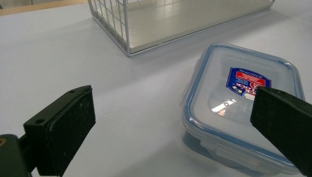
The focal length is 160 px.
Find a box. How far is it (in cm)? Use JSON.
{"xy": [221, 85], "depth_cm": 14.4}
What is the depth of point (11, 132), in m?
0.156
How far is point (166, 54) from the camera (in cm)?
25.2
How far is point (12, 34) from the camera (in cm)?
27.0
